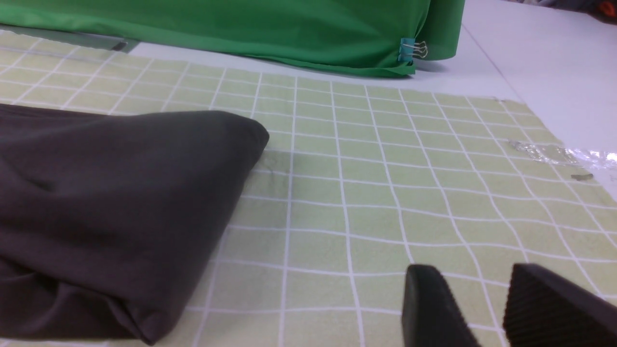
**Quick one: the spot at [483, 223] nearer the lens than the binder clip near [409, 47]?
A: No
B: Yes**
B

**What distance is the spot at [158, 293] from the camera at?
A: 25.2cm
B: 37.0cm
C: 17.1cm
D: 54.3cm**
A

**dist the binder clip near [409, 47] to the spot at [142, 193]?
A: 49.0cm
B: 131.3cm
C: 80.2cm**
A

**How far into the scene is the spot at [436, 159], counting from the camera?
A: 67.7cm
B: 34.1cm
C: 48.0cm**
C

**Quick one: depth of the spot at [337, 115]?
A: 53.5cm
B: 82.9cm
C: 22.3cm
D: 34.5cm**
A

**For the spot at [601, 198] and the spot at [142, 193], whose distance to the camera is larger?
A: the spot at [601, 198]
B: the spot at [142, 193]**
A

